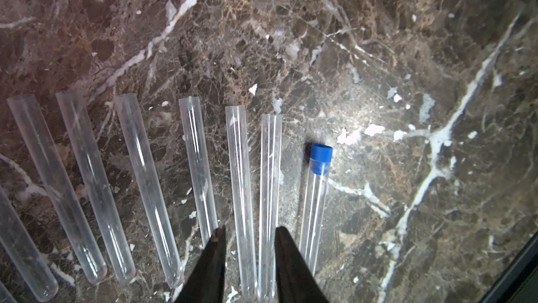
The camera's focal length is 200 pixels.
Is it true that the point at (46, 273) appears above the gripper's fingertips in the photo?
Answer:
no
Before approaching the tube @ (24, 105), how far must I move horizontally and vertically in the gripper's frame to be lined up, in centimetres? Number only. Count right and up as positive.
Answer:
-17.5, 2.8
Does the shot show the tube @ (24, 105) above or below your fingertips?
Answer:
above
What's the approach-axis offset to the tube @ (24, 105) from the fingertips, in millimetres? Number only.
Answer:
83
